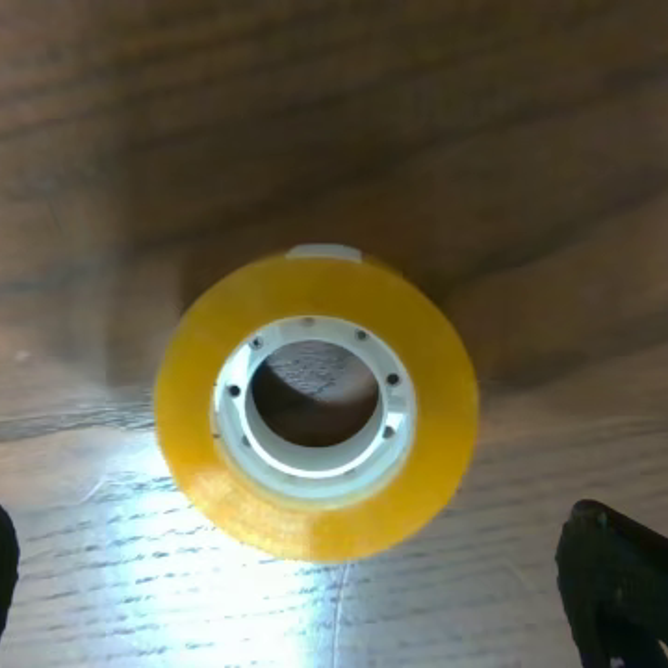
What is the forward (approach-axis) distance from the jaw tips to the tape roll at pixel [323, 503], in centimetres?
1.3 cm.
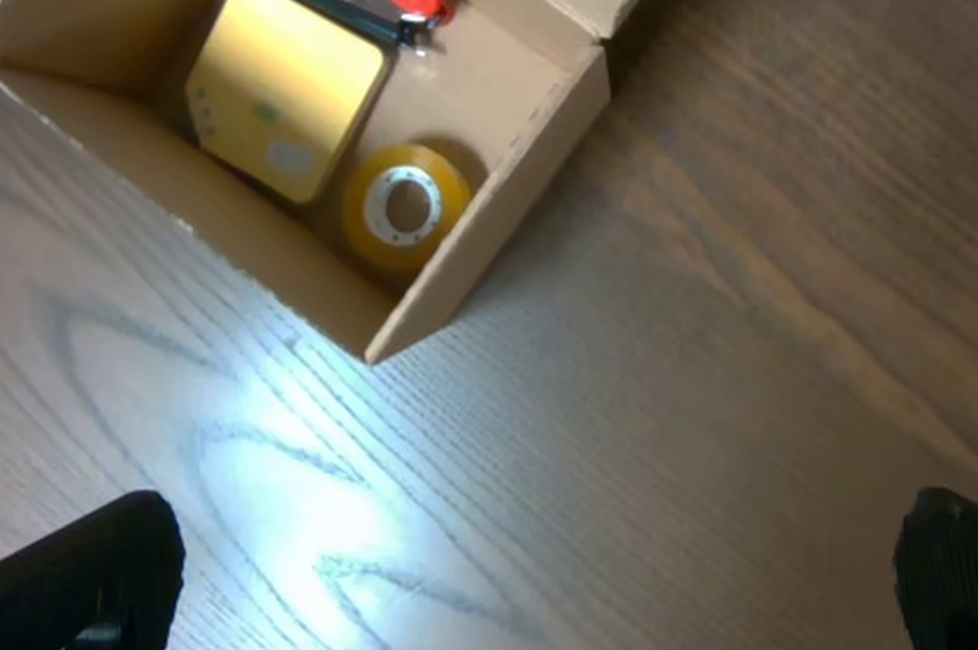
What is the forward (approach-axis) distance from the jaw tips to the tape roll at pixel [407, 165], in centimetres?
25.3 cm.
